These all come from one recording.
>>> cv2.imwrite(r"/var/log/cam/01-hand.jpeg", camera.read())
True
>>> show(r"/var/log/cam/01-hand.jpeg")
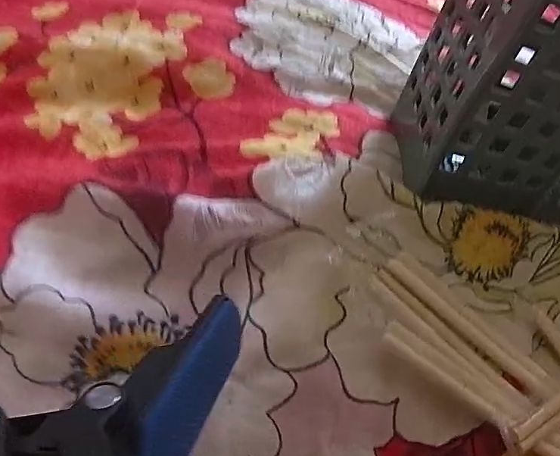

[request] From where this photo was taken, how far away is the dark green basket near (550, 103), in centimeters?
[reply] 15
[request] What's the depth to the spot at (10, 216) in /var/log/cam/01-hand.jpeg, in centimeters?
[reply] 14
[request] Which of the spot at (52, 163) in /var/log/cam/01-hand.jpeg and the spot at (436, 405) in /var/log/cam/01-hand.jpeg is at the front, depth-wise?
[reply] spot at (436, 405) in /var/log/cam/01-hand.jpeg
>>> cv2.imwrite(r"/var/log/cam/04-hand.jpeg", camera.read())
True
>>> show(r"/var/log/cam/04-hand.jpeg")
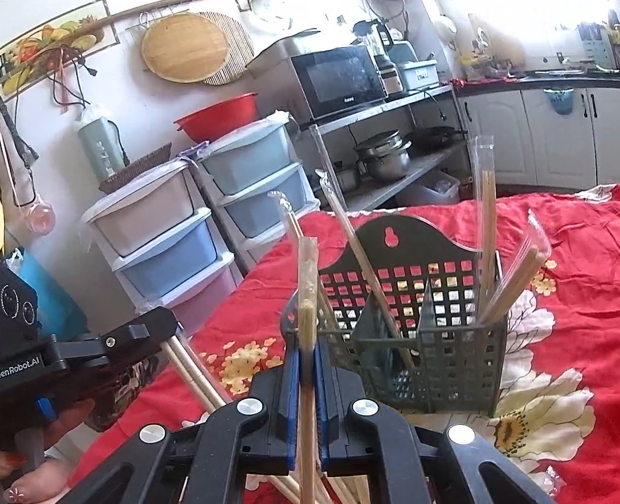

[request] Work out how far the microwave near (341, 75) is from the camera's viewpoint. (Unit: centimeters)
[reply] 107
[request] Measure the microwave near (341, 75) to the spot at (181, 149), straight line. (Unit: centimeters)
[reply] 69
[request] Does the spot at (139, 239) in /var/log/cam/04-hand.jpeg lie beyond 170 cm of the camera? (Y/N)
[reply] N
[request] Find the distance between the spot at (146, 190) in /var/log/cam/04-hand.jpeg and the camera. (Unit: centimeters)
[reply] 77
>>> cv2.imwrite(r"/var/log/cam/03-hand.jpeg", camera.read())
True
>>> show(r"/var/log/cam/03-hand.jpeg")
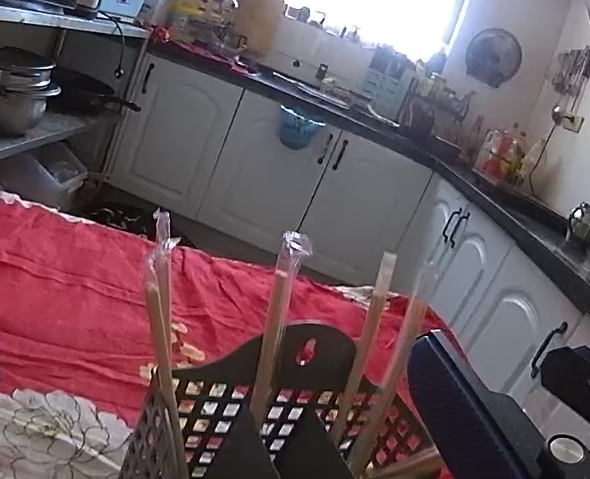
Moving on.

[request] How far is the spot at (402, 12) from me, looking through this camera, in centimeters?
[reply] 241
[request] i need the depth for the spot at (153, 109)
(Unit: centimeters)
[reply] 195
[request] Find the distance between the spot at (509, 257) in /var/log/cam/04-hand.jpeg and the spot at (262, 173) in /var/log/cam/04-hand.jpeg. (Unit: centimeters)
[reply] 79
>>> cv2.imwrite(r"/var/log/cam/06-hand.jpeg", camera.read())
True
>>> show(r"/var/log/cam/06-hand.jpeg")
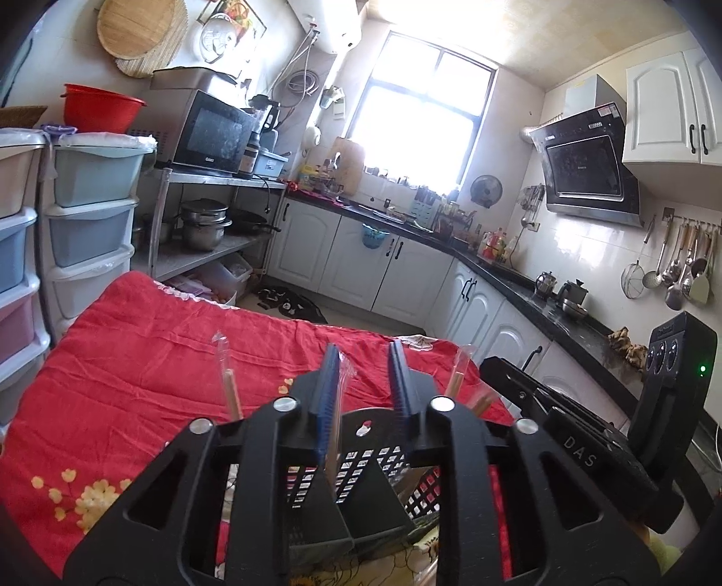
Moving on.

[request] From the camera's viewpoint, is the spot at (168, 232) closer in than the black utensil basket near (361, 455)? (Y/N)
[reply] N
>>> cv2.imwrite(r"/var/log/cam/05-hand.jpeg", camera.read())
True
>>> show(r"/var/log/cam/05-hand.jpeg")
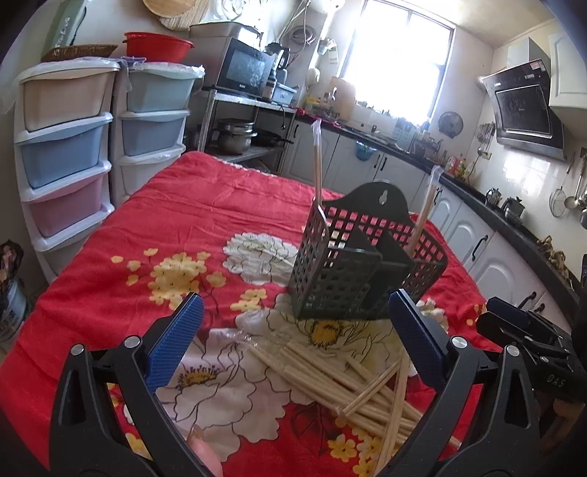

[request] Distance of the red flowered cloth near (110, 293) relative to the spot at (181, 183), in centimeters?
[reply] 30
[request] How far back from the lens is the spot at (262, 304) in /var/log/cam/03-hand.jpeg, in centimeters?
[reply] 61
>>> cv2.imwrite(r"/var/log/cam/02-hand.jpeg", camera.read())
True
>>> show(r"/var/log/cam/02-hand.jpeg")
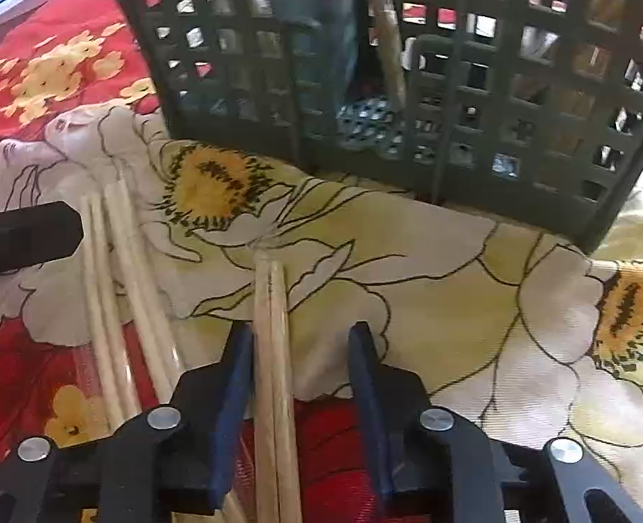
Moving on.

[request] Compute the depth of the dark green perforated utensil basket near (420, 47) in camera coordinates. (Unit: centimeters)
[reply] 10
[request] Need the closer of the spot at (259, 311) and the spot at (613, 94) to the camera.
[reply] spot at (613, 94)
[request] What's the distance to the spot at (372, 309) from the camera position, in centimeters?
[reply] 12
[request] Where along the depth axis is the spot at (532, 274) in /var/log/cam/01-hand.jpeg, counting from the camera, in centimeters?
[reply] 18
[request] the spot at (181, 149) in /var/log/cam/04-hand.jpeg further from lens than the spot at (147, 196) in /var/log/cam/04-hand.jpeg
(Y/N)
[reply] Y
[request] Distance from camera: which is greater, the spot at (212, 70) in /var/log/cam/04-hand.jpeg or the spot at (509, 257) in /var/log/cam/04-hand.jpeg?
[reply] spot at (212, 70) in /var/log/cam/04-hand.jpeg
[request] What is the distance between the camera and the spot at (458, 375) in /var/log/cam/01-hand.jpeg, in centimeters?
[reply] 14
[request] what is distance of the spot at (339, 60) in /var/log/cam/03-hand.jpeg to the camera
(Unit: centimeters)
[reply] 242
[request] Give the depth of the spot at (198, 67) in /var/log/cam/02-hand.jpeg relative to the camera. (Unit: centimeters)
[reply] 14
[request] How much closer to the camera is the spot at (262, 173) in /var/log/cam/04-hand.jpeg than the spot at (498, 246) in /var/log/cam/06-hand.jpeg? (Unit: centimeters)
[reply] 99
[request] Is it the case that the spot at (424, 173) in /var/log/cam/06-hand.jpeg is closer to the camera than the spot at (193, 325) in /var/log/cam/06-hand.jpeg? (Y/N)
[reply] N
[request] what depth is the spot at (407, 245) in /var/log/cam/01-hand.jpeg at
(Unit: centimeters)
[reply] 17
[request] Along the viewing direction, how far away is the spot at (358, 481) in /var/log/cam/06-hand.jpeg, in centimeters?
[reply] 21
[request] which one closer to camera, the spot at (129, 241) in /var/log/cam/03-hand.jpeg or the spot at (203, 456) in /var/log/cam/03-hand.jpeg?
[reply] spot at (203, 456) in /var/log/cam/03-hand.jpeg
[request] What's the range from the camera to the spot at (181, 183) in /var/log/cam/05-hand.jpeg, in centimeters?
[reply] 43
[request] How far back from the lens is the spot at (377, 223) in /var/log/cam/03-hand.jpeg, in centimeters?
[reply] 209
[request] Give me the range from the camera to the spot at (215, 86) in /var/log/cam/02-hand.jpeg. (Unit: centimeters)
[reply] 14
